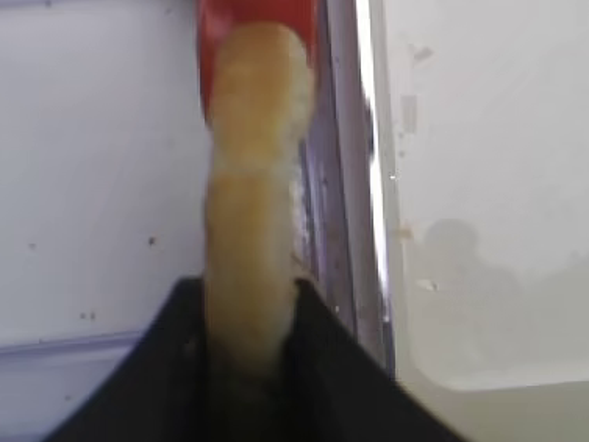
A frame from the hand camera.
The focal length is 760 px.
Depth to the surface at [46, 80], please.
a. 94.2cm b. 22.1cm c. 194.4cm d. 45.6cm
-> b. 22.1cm
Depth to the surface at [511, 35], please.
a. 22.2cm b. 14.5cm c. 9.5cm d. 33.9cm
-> a. 22.2cm
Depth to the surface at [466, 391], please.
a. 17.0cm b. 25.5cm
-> b. 25.5cm
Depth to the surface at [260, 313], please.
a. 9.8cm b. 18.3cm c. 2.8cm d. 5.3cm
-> a. 9.8cm
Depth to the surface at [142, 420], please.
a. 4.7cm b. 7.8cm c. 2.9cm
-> b. 7.8cm
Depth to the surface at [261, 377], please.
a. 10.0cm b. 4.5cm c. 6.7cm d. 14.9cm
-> a. 10.0cm
